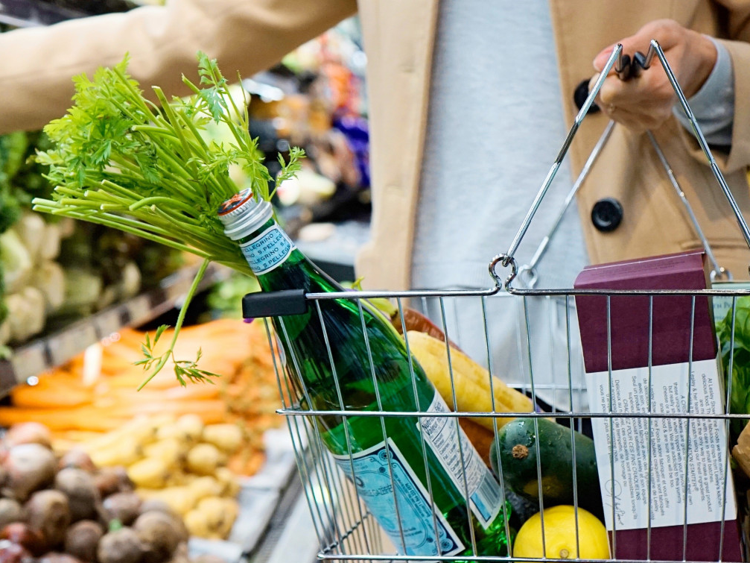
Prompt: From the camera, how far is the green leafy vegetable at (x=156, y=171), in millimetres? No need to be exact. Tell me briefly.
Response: Roughly 734 mm.

